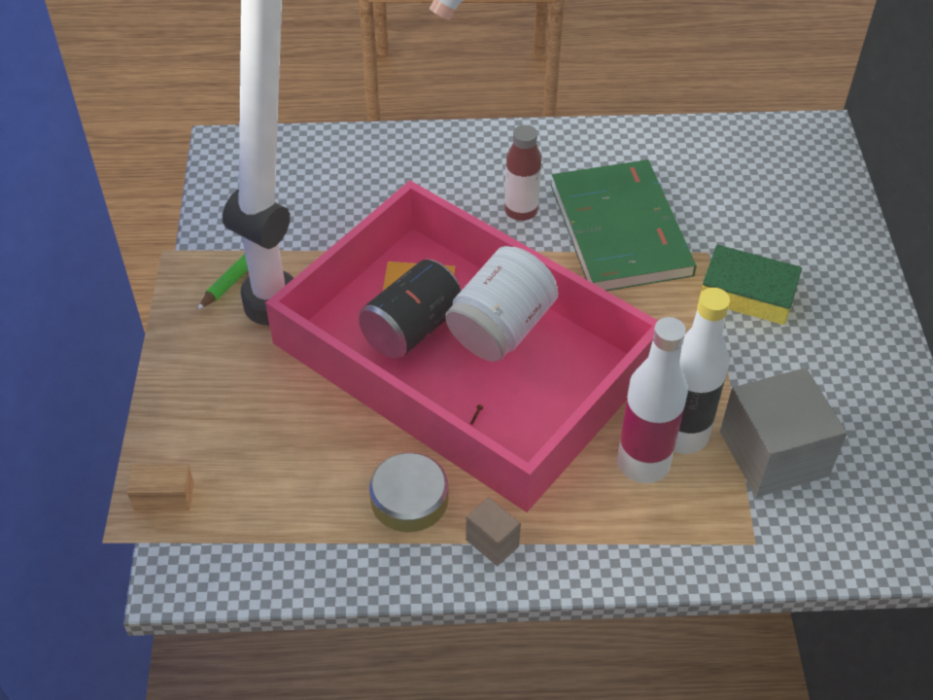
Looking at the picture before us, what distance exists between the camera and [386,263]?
161.2 cm

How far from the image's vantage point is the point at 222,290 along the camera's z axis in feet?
5.151

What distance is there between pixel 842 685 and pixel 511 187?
0.910m

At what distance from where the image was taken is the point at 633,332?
1.489m

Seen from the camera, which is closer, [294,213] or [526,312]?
[526,312]

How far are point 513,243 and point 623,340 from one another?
0.176 metres

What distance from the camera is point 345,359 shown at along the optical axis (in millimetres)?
1436

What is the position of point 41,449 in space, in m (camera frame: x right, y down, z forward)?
(-0.517, 0.121, 1.553)

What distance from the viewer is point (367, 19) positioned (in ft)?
8.382

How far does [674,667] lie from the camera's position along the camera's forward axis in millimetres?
2107

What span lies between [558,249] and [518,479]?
39.2 centimetres

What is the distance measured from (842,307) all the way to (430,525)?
1.946 ft

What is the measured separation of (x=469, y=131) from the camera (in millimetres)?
1774

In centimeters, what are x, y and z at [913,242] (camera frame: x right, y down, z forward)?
(55.0, -13.2, 157.5)

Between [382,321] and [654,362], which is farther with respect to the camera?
[382,321]

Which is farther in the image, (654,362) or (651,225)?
(651,225)

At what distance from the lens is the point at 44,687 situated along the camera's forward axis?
1.537 meters
